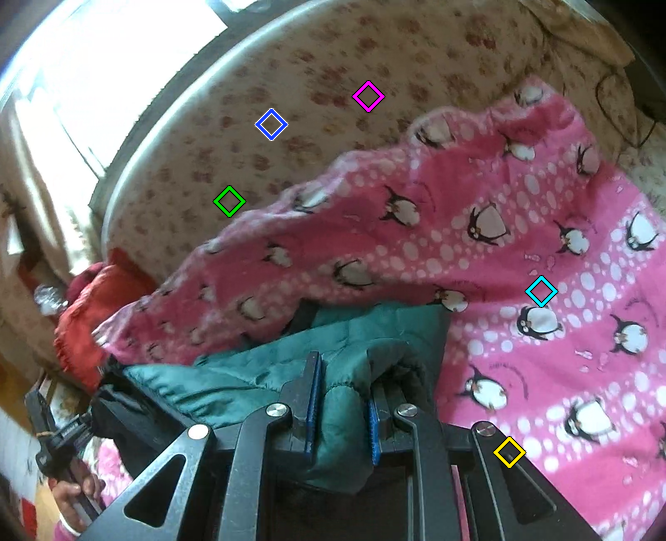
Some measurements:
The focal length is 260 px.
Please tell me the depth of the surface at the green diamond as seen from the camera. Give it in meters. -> 0.389 m
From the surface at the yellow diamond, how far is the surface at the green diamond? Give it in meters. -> 0.456 m
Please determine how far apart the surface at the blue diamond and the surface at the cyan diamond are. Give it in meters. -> 0.436 m
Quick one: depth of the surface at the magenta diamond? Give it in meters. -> 0.279 m
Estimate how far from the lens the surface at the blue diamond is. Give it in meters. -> 0.320 m
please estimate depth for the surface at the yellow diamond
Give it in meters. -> 0.050 m
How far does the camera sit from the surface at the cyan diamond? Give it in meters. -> 0.236 m
